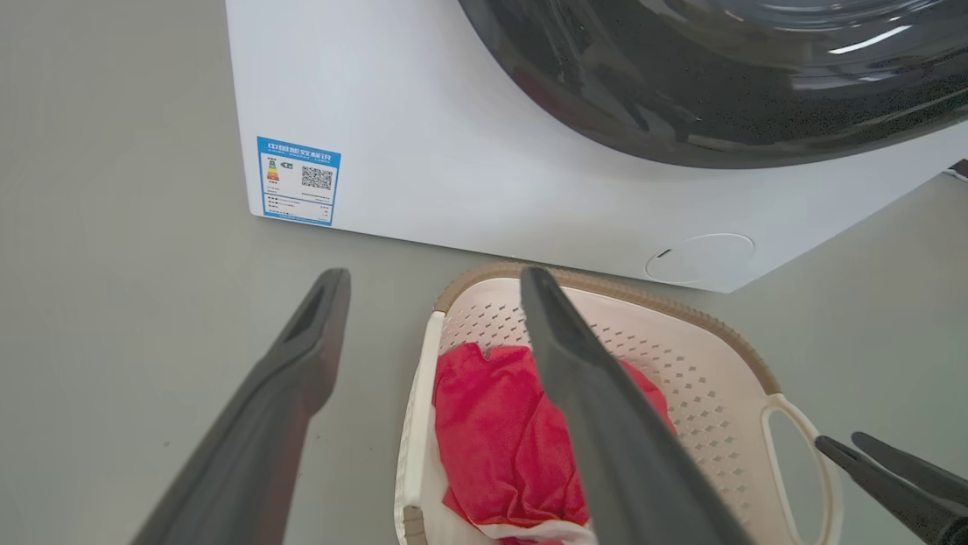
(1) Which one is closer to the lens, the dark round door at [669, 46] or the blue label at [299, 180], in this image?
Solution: Pretty sure it's the dark round door.
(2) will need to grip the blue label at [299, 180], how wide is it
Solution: Something like 7.2 cm.
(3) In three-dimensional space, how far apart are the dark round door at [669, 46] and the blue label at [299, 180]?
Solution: 32.9 cm or so.
